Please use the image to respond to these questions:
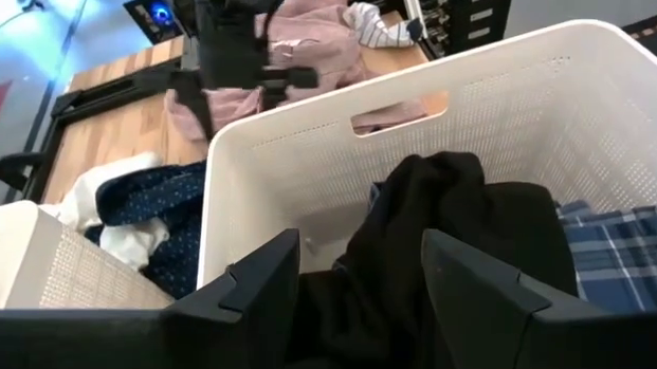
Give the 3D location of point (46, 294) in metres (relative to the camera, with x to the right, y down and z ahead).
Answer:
(-0.208, 0.081, 0.249)

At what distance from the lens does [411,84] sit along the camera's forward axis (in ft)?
0.853

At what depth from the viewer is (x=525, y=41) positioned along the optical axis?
0.249m

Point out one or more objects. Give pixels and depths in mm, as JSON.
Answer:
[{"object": "blue-white plaid shirt", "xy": [613, 244], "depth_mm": 222}, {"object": "black garment", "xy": [498, 223], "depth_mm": 196}]

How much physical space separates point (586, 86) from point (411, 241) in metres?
0.192

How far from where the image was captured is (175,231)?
1.444 feet

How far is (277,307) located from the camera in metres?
0.079

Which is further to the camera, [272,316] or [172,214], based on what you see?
[172,214]

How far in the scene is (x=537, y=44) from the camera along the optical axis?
0.252 meters

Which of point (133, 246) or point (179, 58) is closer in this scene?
point (133, 246)

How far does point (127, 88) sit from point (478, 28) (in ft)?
2.505

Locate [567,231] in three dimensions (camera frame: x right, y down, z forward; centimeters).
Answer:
(16.8, 3.3, 23.7)

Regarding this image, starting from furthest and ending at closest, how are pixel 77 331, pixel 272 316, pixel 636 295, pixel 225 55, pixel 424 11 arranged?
1. pixel 424 11
2. pixel 225 55
3. pixel 636 295
4. pixel 272 316
5. pixel 77 331

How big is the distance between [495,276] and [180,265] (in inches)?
16.27

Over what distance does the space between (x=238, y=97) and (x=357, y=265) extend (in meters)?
0.386

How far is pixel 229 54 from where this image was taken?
1.036 feet

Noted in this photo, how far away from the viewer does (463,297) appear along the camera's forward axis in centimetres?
7.8

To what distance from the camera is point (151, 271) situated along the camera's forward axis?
42.3cm
